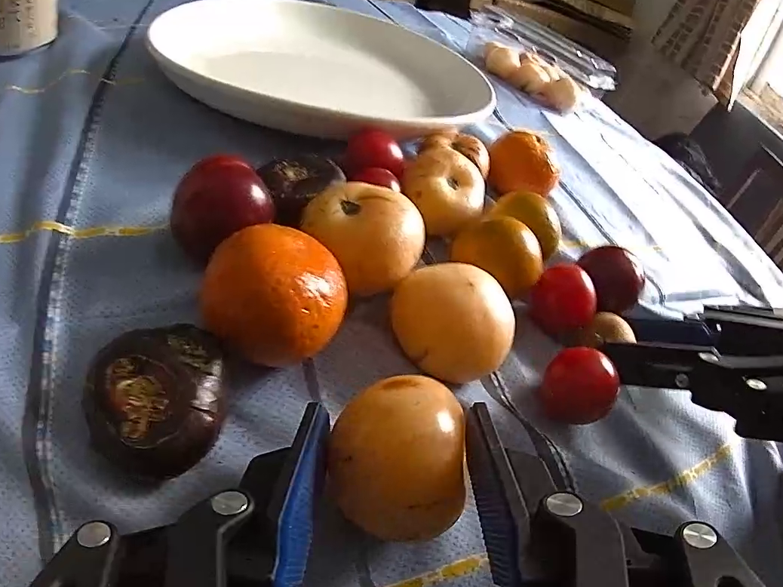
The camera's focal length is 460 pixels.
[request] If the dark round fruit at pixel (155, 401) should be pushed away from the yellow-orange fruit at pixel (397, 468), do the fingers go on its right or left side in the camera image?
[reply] right
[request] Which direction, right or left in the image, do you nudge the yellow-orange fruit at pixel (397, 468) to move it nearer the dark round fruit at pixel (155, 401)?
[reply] left
